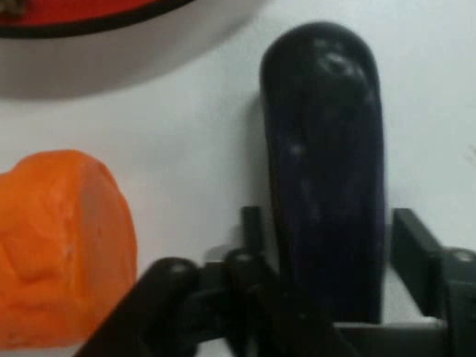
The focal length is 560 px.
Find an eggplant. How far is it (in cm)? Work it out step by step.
Location: (319, 70)
Edges: (270, 180), (383, 169)
Apparent size = √((383 − 270)² + (180 − 169)²) = 114 px
Physical size ≈ 3.6 cm
Distance = focal length × physical size ÷ apparent size = 560 × 3.6 ÷ 114 = 17.7 cm
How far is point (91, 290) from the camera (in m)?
0.166
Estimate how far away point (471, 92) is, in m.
0.223
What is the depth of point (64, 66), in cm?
22.7
